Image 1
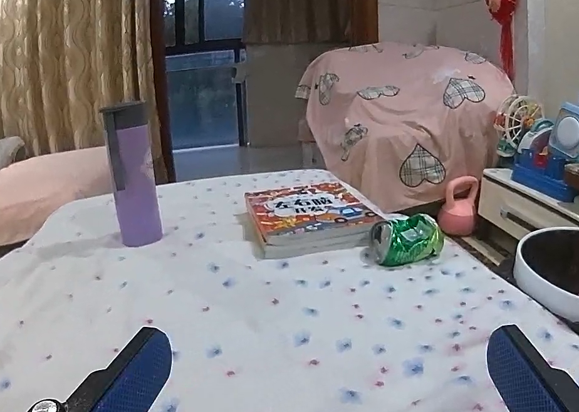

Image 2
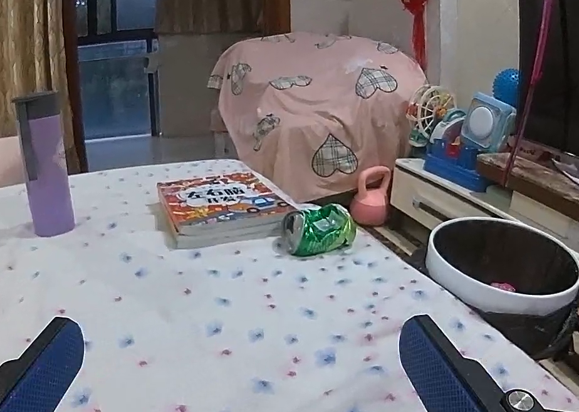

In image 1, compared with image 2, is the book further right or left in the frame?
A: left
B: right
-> B: right
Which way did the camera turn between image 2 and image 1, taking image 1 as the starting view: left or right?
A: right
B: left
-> A: right
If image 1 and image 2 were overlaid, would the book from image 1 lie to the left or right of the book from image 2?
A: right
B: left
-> A: right
